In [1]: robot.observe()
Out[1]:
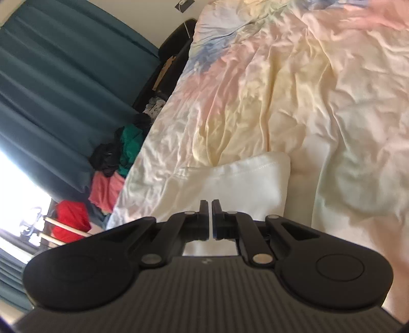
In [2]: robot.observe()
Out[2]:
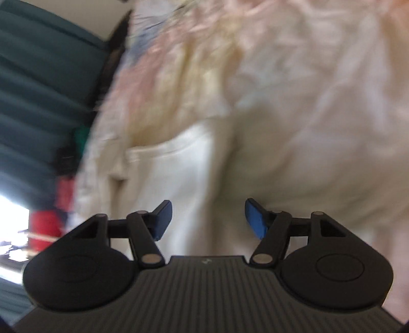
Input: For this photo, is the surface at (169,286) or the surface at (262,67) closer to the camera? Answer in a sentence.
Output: Looking at the surface at (169,286) and the surface at (262,67), what sits nearer the lens is the surface at (169,286).
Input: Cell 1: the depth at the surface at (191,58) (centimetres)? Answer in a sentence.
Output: The camera sees the surface at (191,58) at a depth of 73.6cm.
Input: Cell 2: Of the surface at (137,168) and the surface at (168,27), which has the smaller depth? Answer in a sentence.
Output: Of the surface at (137,168) and the surface at (168,27), the shallower in depth is the surface at (137,168).
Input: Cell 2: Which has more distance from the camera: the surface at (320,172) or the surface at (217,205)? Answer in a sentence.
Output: Of the surface at (217,205) and the surface at (320,172), the camera is farther from the surface at (217,205).
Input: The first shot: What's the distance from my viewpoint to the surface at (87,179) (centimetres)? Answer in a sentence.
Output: Looking through the camera, the surface at (87,179) is about 130.7cm away.
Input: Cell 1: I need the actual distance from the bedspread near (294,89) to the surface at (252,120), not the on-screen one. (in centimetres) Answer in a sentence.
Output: distance from the bedspread near (294,89) to the surface at (252,120) is roughly 9.1cm
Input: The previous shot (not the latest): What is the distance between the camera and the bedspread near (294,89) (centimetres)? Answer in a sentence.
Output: The z-distance from the camera to the bedspread near (294,89) is 27.7cm.
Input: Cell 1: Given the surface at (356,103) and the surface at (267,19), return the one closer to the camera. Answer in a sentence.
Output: Of the surface at (356,103) and the surface at (267,19), the lower depth value goes to the surface at (356,103).
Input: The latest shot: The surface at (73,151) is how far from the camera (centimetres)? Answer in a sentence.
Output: The depth of the surface at (73,151) is 102.4cm.
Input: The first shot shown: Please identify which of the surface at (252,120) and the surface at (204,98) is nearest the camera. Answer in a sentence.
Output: Comparing the surface at (252,120) and the surface at (204,98), the smaller distance from the camera belongs to the surface at (252,120).
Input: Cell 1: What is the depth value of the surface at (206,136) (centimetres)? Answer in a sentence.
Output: From where the picture was taken, the surface at (206,136) is about 40.1cm away.
